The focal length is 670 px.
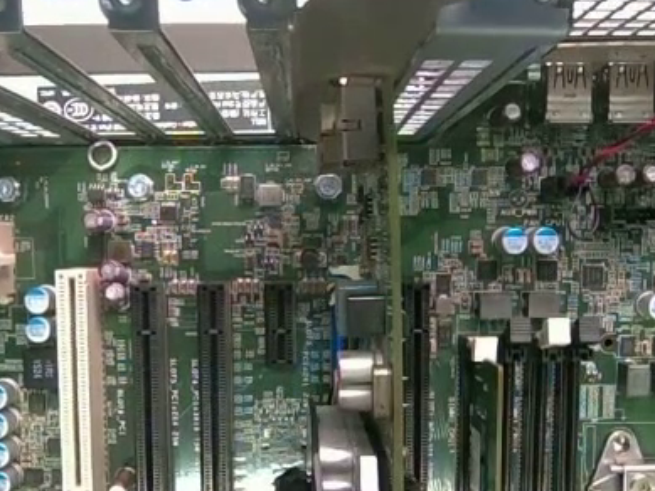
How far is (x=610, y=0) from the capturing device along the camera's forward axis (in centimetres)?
14.4

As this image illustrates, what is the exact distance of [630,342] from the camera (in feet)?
0.686

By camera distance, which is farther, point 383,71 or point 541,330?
point 541,330

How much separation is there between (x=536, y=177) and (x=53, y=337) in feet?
0.514

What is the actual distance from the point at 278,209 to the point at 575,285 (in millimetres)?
95

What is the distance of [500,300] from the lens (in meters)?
0.205

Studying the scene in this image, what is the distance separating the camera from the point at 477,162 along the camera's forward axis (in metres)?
0.208

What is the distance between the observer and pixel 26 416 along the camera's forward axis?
0.202 metres

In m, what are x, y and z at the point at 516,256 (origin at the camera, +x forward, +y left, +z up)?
(0.208, -0.058, -0.004)

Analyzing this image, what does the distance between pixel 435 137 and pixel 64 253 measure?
0.391 ft

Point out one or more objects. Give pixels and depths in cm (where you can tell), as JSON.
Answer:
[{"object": "green motherboard", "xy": [238, 231], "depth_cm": 20.6}, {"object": "gpu", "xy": [349, 464]}]

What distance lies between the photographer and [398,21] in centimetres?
10.1

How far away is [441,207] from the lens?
20.8 centimetres

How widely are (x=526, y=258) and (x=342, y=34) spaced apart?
0.124 metres

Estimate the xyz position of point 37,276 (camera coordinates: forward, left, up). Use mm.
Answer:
(203, 90, -10)

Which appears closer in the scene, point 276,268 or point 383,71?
point 383,71

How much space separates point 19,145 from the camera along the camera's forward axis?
20.2cm
